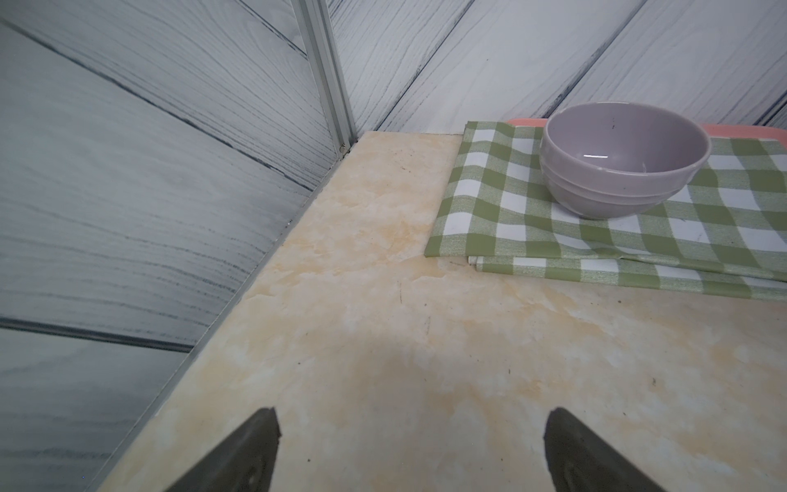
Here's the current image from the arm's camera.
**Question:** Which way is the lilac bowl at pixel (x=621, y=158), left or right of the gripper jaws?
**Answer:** Right.

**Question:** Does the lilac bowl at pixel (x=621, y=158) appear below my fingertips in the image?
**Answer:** No.

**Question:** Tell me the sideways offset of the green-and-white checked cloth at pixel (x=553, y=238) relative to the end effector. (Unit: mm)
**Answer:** Right: 125 mm.

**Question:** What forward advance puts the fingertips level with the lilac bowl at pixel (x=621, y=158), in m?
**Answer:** 0.204 m.

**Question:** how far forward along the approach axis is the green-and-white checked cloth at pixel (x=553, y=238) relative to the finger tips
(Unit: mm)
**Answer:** 143 mm.

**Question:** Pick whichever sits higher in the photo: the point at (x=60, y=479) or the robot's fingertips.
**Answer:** The robot's fingertips.

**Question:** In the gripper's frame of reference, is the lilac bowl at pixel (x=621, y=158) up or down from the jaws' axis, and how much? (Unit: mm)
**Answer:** Up: 49 mm.

